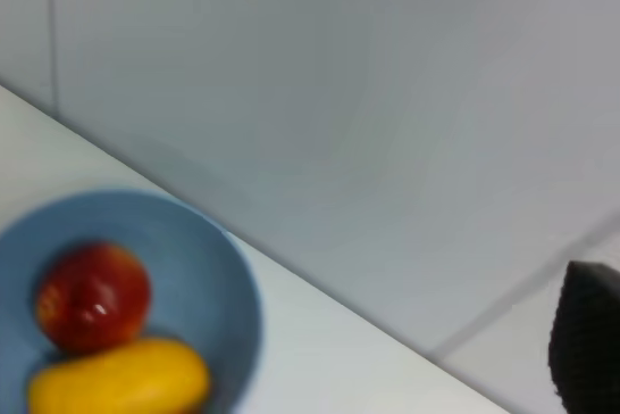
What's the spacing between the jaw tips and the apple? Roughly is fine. My estimate: 346 millimetres.
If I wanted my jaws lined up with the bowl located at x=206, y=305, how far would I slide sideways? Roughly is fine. It's 39 millimetres to the left.
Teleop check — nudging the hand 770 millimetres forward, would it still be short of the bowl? nope
